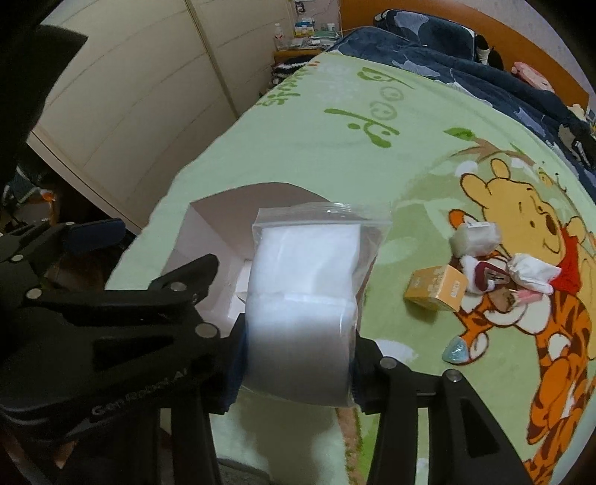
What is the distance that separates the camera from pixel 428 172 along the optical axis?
1.247 ft

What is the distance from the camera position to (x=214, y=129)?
1.088m

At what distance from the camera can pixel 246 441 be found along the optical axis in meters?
0.254

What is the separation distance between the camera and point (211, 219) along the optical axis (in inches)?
9.59

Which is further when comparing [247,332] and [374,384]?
[247,332]

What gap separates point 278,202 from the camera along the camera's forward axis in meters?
0.217

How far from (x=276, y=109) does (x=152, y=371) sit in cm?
62.7

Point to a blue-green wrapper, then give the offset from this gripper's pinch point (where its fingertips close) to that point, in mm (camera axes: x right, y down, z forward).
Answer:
(456, 353), offset (231, 99, 114)

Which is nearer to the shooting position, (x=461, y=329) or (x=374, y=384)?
(x=374, y=384)

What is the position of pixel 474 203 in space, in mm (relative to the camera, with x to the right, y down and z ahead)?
(357, -108, 339)

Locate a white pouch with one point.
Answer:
(533, 276)

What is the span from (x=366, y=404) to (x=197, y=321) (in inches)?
2.54

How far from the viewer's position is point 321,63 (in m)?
0.619

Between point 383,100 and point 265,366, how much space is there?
672 mm

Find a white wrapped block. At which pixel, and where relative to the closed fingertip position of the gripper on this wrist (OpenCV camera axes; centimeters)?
(475, 239), offset (28.0, -6.5, 14.1)

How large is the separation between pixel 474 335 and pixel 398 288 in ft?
0.513

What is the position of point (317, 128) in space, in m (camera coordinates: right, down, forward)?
(0.054, -0.293, 0.460)

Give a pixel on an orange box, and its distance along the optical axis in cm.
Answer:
(436, 291), 23.2 cm

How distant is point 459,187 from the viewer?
0.356 m

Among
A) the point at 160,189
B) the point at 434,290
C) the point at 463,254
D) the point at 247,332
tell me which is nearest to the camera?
the point at 247,332

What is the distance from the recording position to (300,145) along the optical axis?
17.46 inches
